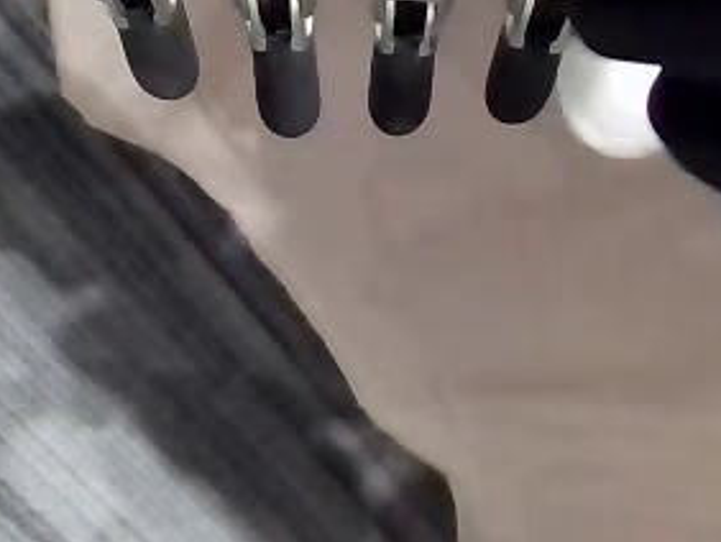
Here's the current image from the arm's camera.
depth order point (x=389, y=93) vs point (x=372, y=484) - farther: point (x=372, y=484)
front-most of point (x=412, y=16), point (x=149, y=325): point (x=412, y=16)
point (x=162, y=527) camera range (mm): 623
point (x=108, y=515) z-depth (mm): 608
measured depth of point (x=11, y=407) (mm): 585
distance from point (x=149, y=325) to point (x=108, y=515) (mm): 140
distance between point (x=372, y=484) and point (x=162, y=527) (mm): 181
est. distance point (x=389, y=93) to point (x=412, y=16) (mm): 29
